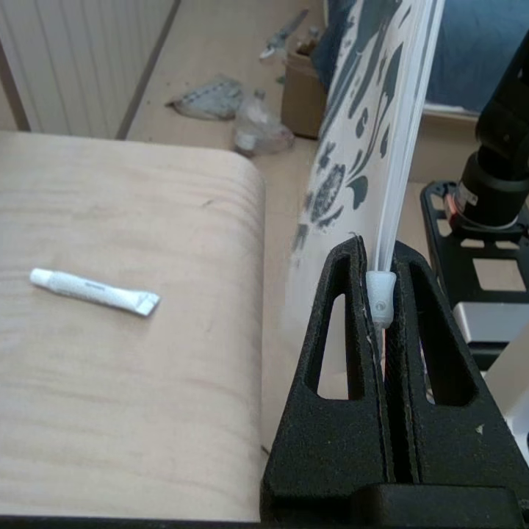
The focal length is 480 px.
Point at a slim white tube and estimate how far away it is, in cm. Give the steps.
Pixel: (94, 292)
Opposite edges: (30, 275), (156, 307)
Span in the image = sqrt((156 - 30)^2 + (307 - 275)^2) = 130 px
Actual span ≈ 7.7 cm
Depth = focal length * actual span / span in the image = 480 * 7.7 / 130 = 28.4 cm
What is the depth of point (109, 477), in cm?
22.3
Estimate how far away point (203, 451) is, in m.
0.240
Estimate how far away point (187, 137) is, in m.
1.619
